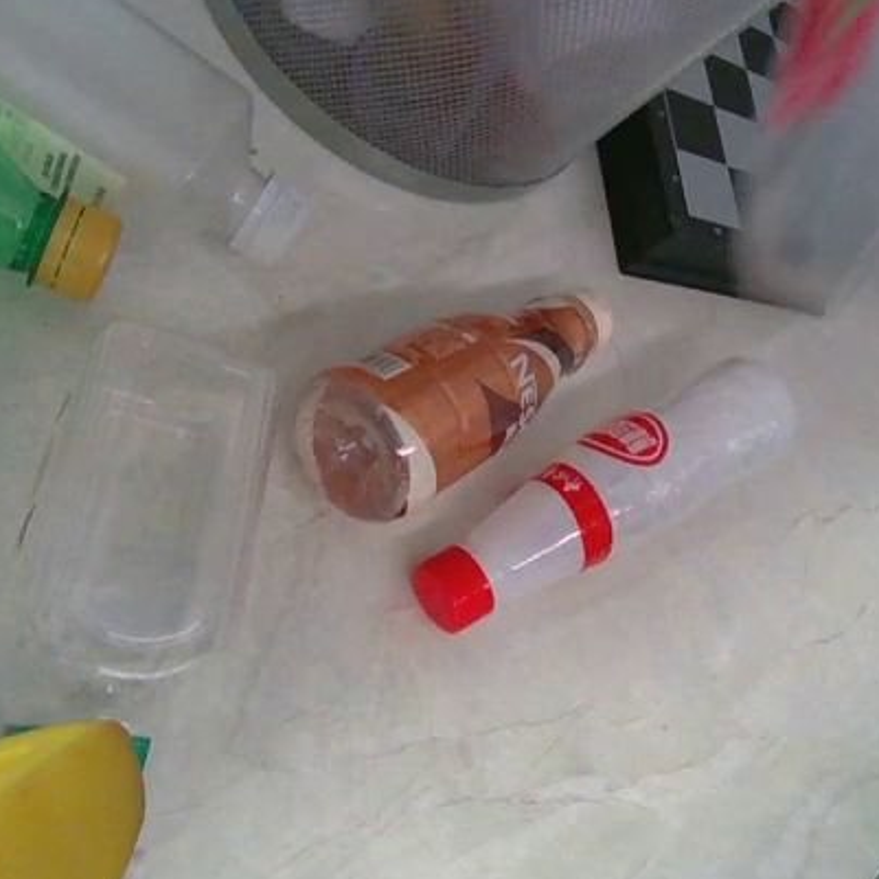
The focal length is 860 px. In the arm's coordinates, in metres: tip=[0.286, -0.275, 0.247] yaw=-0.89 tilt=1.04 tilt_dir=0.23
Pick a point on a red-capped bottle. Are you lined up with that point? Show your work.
Red-capped bottle: at (599, 500)
Going straight down, the gripper lands at: (113, 812)
Error right in the picture ≈ 0.147 m
Error up in the picture ≈ 0.118 m
Picture right, in the arm's axes = (cos(yaw), sin(yaw)) = (cos(-0.89), sin(-0.89)) = (0.629, -0.777)
Picture up, in the arm's axes = (-sin(yaw), cos(yaw)) = (0.777, 0.629)
Move = error right * picture right + error up * picture up = 0.147 * (0.629, -0.777) + 0.118 * (0.777, 0.629) = (0.184, -0.040) m
Target = tip + move = (0.286, -0.275) + (0.184, -0.040) = (0.470, -0.315) m
Distance to move = sqrt(0.184^2 + (-0.040)^2) = 0.188 m
Lined up (within 0.02 m)? 0.188 >= 0.02, so no
